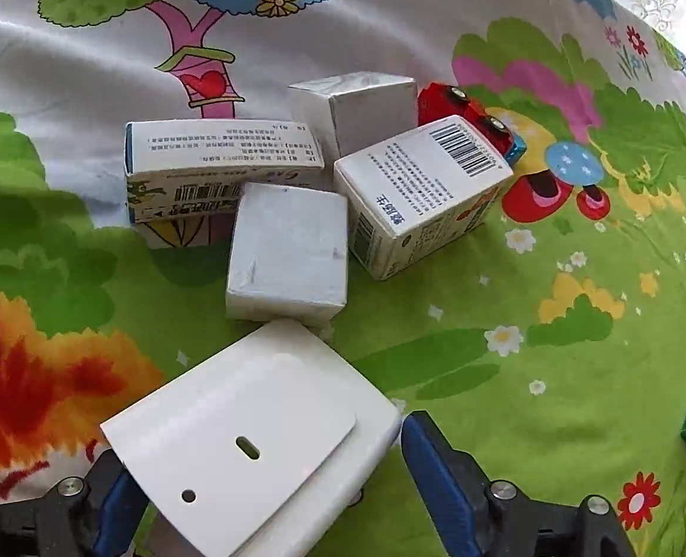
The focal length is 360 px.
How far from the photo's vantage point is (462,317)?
153 mm

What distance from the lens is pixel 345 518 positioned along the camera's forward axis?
0.385 ft

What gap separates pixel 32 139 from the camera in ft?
0.322

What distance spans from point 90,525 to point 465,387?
0.139 m

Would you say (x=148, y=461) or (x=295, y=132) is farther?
(x=295, y=132)

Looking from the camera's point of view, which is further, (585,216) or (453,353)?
(585,216)

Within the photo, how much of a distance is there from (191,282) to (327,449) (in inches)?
3.50

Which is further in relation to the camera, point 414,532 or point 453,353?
point 453,353

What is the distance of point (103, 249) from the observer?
117 millimetres

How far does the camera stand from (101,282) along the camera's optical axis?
0.379 ft

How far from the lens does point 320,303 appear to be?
4.60 inches

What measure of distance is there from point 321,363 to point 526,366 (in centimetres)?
9.5

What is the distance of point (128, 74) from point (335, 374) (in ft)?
0.518

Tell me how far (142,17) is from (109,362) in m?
0.175

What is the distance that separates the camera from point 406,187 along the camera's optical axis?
132 millimetres

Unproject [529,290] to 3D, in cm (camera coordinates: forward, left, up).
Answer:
(16.1, -9.1, -0.4)

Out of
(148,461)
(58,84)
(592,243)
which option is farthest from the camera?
(592,243)

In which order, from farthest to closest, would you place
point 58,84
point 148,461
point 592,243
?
point 592,243 > point 58,84 > point 148,461

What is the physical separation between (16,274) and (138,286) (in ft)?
0.164

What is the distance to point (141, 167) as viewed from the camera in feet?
0.339

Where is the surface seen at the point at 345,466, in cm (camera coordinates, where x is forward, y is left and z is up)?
(9.3, -0.2, -5.2)

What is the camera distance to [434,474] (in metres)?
0.086

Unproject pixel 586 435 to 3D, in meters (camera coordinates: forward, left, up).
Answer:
(0.132, -0.118, -0.068)
